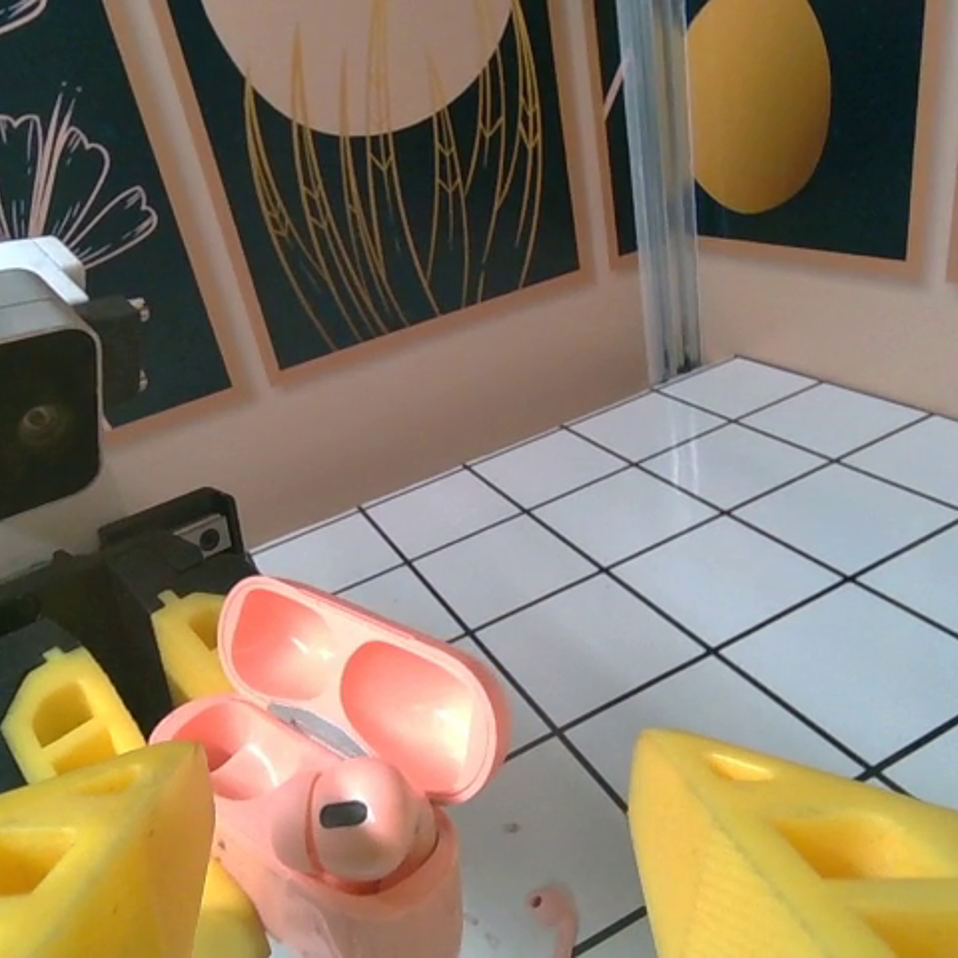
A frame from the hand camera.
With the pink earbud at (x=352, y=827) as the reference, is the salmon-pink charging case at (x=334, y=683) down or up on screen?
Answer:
up
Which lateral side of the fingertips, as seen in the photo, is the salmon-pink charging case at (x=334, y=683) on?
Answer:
left
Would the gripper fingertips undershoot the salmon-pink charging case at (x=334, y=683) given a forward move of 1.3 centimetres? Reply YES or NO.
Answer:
YES
